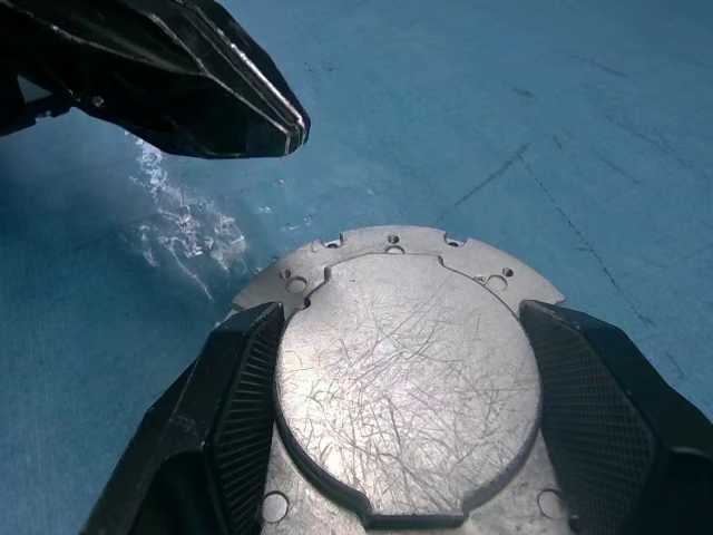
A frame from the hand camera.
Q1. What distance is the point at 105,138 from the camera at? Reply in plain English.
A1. The camera is 0.189 metres from the point at 105,138.

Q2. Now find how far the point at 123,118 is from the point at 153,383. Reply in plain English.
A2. Somewhere around 0.073 metres.

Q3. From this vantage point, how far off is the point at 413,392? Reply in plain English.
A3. Its depth is about 0.088 metres.

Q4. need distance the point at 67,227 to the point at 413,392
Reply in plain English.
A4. Roughly 0.143 metres.

